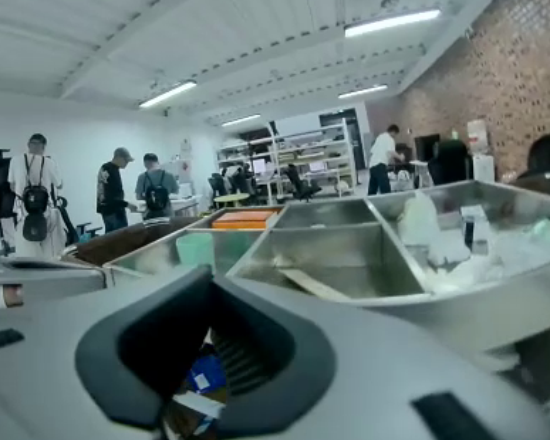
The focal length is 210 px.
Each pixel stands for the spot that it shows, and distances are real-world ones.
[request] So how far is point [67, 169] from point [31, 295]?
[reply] Straight line: 3647 millimeters.
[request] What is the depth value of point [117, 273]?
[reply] 275 millimeters or so.
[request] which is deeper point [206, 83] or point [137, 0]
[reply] The farther one is point [206, 83].
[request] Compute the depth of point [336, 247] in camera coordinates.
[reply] Point [336, 247] sits about 417 millimeters away.
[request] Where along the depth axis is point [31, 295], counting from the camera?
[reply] About 101 millimeters from the camera.
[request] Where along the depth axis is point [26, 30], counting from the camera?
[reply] It's about 544 millimeters away.
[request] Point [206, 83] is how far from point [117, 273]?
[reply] About 3604 millimeters apart.
